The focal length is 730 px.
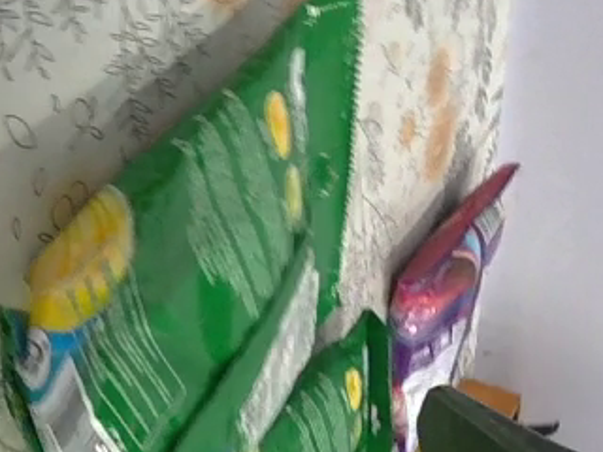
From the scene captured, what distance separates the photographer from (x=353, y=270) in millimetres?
349

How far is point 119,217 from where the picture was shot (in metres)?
0.158

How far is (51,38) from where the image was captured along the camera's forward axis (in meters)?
0.161

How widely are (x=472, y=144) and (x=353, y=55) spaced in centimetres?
24.0

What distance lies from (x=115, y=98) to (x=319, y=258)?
118mm

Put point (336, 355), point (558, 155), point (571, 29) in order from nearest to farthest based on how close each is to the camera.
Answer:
point (336, 355) < point (571, 29) < point (558, 155)

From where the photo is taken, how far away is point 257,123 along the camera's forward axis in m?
0.200

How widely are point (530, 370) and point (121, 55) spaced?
0.552 m

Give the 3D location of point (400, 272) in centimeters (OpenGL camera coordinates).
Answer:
(5.3, -2.6, -41.1)

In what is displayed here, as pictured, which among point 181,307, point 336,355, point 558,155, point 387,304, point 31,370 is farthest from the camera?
point 558,155

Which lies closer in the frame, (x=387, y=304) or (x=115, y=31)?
(x=115, y=31)

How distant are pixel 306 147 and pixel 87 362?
0.360 feet

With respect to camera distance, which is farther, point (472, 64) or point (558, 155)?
point (558, 155)

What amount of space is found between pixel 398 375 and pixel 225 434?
23.9 centimetres

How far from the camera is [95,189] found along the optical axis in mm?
183

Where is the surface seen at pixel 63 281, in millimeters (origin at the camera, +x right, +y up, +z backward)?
(-48, -11, -144)

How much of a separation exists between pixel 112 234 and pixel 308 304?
117 mm

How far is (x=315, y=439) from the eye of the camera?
294 millimetres

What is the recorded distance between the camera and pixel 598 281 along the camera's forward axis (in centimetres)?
57.0

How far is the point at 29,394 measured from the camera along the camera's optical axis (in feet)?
0.433

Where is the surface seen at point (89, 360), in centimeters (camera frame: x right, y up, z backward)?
(-4.5, -2.8, -14.9)

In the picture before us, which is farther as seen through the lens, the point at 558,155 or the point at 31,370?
the point at 558,155

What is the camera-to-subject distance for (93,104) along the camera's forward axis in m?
0.176
